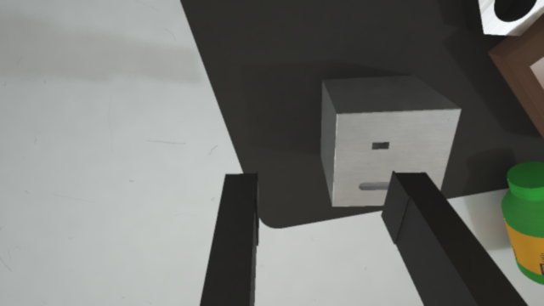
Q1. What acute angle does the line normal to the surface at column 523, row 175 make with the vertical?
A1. 90 degrees

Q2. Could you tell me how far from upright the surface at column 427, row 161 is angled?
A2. 90 degrees

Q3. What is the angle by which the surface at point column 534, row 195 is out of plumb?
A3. 60 degrees

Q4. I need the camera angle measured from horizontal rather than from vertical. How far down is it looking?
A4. 61 degrees

